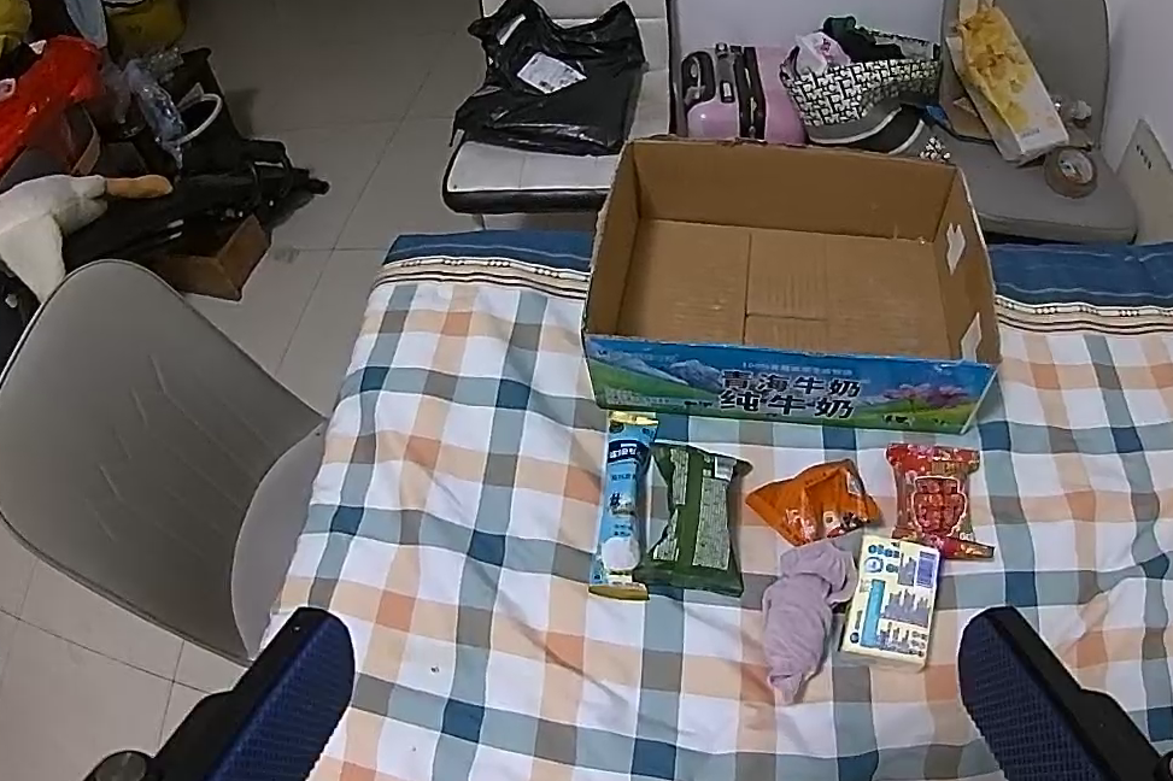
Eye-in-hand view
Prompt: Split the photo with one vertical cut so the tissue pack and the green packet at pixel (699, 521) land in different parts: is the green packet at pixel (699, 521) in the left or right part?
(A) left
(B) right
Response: A

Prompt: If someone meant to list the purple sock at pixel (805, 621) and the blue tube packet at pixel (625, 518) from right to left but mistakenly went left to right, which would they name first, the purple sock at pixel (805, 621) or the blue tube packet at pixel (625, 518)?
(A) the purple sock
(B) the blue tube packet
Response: B

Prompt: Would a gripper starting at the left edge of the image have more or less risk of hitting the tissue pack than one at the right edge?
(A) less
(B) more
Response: A

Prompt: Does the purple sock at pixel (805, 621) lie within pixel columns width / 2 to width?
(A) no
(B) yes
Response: B

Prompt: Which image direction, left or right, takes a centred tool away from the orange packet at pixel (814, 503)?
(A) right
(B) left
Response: B

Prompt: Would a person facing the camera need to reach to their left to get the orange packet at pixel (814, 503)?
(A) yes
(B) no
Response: A

